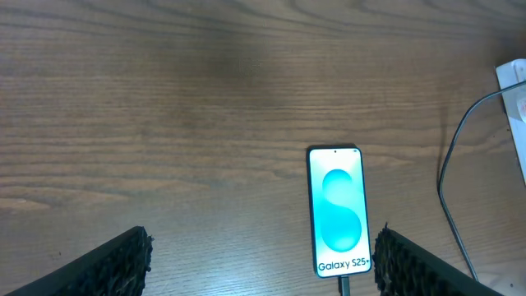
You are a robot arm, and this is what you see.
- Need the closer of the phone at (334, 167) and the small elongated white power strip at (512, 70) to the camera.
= phone
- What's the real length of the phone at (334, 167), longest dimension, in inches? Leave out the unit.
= 6.2
